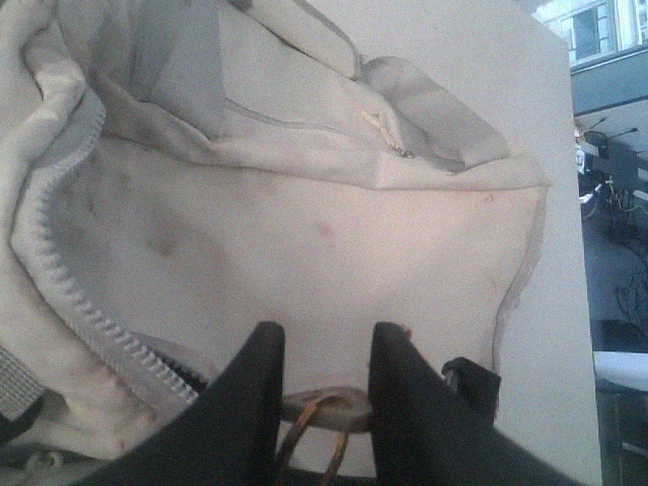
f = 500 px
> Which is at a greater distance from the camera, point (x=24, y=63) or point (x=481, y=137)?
Point (x=481, y=137).
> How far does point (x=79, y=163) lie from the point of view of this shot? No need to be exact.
17 cm.
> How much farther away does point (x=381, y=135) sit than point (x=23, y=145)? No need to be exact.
23 cm.
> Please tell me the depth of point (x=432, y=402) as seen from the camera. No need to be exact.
8 cm.
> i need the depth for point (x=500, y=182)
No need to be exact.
32 cm.
